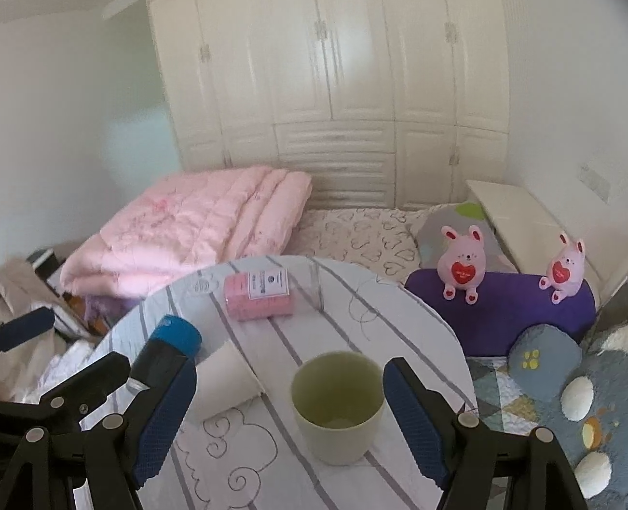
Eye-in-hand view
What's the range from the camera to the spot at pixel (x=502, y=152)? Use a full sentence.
The distance from the camera to the spot at pixel (x=502, y=152) is 5ft.
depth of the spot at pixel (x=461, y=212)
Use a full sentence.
In camera coordinates, the spot at pixel (x=461, y=212) has a depth of 4ft.
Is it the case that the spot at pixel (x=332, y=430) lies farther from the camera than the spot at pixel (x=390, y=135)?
no
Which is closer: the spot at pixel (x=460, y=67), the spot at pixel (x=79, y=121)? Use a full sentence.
Of the two, the spot at pixel (x=460, y=67) and the spot at pixel (x=79, y=121), the one nearest the camera is the spot at pixel (x=460, y=67).
